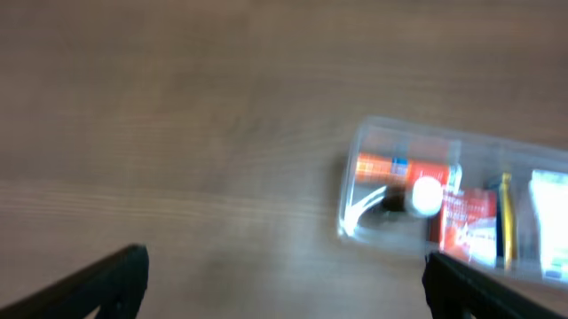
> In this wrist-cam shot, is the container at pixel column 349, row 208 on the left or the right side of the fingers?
That's right.
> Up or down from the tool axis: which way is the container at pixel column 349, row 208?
It's down.
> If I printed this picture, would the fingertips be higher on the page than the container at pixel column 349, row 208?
No.
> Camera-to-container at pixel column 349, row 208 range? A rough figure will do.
It's about 39 cm away.
